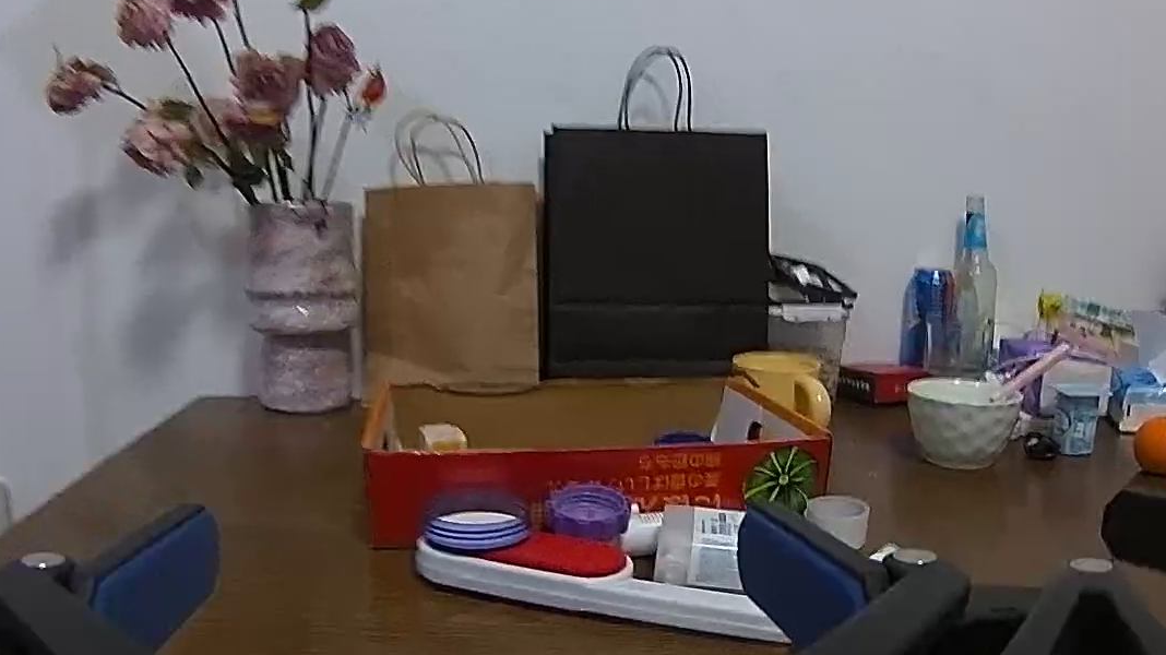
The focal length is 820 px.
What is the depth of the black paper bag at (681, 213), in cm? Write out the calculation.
True size ≈ 25.8 cm
Edge pixels: (545, 213), (768, 213)
Size in the image = 768 − 545 = 223 px
Distance from the camera = focal length × true size / size in the image = 820 × 25.8 / 223 = 94.9 cm
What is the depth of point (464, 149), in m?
0.997
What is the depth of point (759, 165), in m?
0.888
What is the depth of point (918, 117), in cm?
98.4
